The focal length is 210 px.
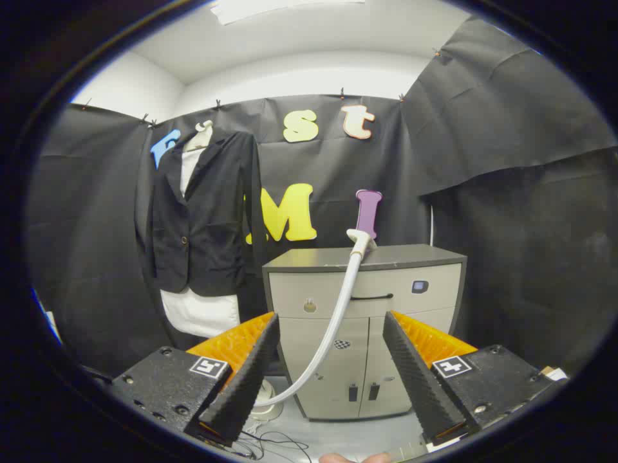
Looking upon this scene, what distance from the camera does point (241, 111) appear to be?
42.43 inches

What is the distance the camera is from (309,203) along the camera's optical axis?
103.6 centimetres

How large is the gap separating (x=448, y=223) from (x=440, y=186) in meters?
0.195

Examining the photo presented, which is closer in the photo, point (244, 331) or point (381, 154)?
point (244, 331)

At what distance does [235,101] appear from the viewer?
1108mm

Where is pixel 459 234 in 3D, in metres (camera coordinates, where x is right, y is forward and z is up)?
(0.618, 0.691, -0.012)

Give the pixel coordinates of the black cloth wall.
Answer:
(522, 193)

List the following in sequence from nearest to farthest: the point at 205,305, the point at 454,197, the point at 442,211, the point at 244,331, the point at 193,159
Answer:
the point at 244,331 → the point at 205,305 → the point at 193,159 → the point at 454,197 → the point at 442,211

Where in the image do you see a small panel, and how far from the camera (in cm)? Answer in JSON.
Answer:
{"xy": [420, 287], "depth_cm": 44.5}

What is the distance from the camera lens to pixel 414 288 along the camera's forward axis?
1.469ft

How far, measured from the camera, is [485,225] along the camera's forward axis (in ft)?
1.762

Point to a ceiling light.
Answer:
[277,6]

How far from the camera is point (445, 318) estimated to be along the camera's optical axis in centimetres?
43.0

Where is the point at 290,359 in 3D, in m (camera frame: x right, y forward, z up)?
(-0.071, 0.512, -0.441)

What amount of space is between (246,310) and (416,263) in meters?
0.521

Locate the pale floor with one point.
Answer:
[355,437]

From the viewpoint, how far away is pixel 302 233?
1.033m

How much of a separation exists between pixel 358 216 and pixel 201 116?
1.331 m

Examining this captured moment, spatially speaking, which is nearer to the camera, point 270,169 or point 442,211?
point 442,211

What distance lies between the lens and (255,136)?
41.62 inches

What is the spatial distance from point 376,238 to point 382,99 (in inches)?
38.89

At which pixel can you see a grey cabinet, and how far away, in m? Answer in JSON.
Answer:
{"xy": [368, 321], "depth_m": 0.471}
